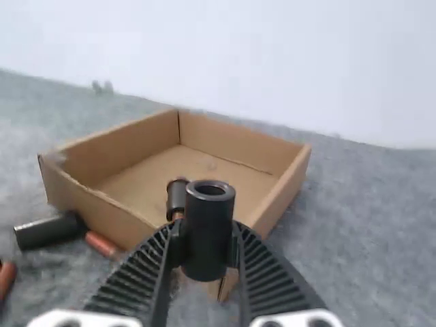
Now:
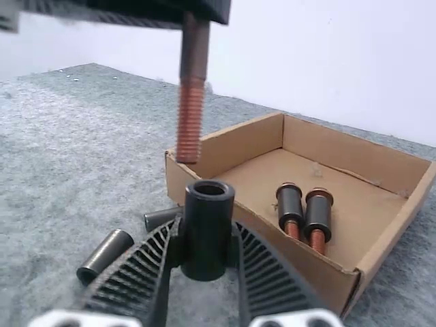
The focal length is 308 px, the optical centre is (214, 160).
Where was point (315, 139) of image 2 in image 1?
[210, 133]
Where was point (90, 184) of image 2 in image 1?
out of view
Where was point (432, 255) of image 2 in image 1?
[306, 229]
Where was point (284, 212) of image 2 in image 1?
[172, 205]
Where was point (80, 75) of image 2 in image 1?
out of view
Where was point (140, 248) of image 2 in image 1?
on the gripper
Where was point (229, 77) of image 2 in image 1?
[129, 75]
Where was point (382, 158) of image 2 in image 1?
[267, 146]
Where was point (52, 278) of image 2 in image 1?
out of view
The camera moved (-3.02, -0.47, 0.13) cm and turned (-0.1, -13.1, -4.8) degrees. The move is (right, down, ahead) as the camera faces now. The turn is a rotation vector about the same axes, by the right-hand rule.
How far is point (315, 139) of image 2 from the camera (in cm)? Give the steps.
Match in image 1: (210, 133)
Lens distortion: small
Corrected for the turn = (210, 133) rotated by (0.1, 13.1, 4.8) degrees = (284, 135)
Shift in x = 284 - 315 = -31 px
Pixels from centre = 284 - 214 = 70 px
Depth = (focal length × move right - pixels from centre × move ahead) / shift = (308 × (-3.02) - 70 × 0.13) / (-31) = (-930.16 - 9.1) / (-31) = -939.26 / (-31) = 30.3 cm
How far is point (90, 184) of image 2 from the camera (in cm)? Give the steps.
Match in image 1: out of view, so can't triangulate
Depth ≈ 25.2 cm
